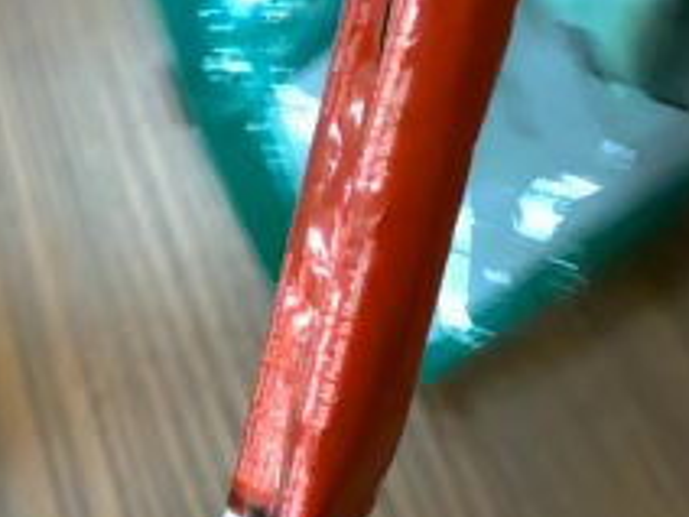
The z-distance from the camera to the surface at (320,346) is 9.4 cm.
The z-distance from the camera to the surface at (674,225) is 18.2 cm.
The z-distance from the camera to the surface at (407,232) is 9.4 cm.
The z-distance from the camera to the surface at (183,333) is 24.8 cm.
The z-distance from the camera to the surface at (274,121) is 21.7 cm.
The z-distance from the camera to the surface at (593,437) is 18.8 cm.
